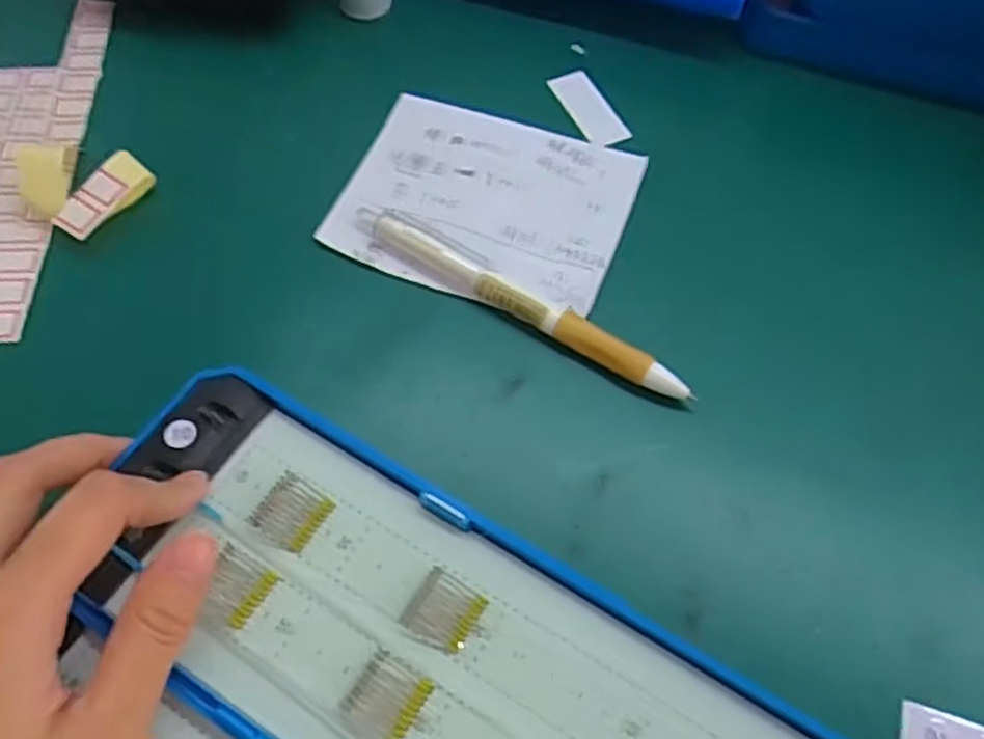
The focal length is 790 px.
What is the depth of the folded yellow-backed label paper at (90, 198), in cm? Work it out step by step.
Edge pixels: (17, 172), (156, 183)
True size across the line of sight ~ 5.7 cm
Apparent size = sqrt((156 - 17)**2 + (183 - 172)**2) = 139 px
Distance from the camera = focal length * true size / apparent size = 790 * 5.7 / 139 = 32.4 cm
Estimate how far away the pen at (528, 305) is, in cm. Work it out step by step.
Edge pixels: (362, 220), (695, 397)
True size across the line of sight ~ 14.3 cm
Apparent size = sqrt((695 - 362)**2 + (397 - 220)**2) = 377 px
Distance from the camera = focal length * true size / apparent size = 790 * 14.3 / 377 = 30.0 cm
